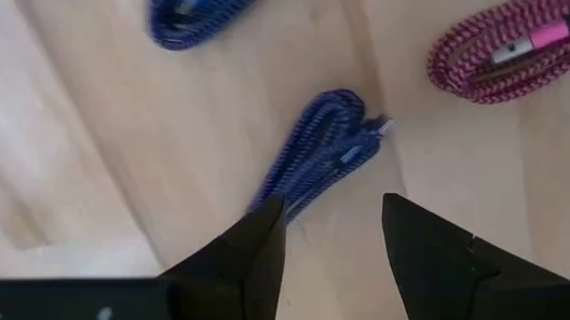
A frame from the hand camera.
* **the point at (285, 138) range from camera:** 0.153 m.
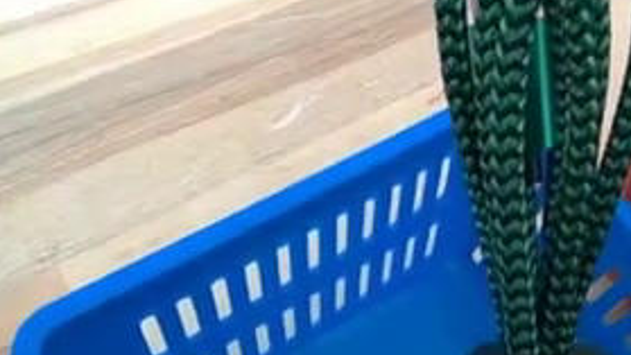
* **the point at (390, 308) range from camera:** 0.191 m.
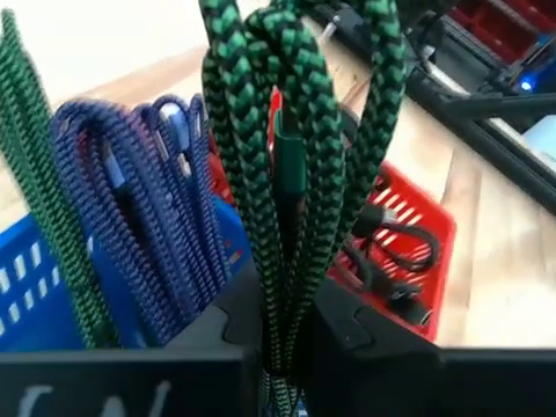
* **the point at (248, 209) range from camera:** 0.068 m.
